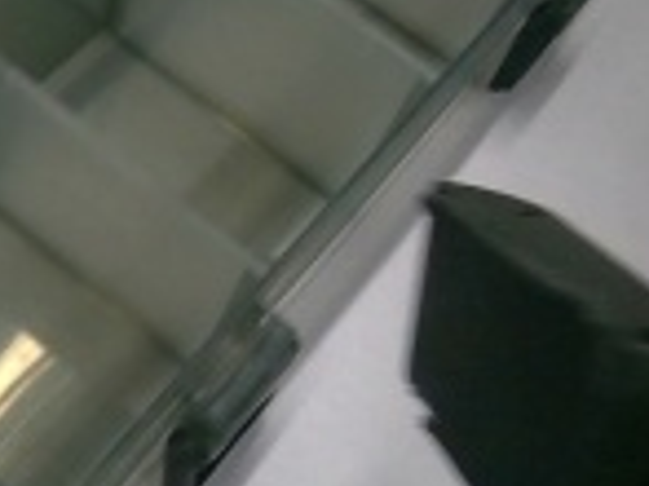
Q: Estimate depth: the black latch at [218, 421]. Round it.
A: Approx. 5 inches.
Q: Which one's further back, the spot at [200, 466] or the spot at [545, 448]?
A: The spot at [200, 466].
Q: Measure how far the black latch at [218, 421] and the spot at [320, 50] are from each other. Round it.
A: Approx. 3 inches.
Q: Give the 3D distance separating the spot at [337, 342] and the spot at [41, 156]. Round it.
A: Approx. 3 inches.
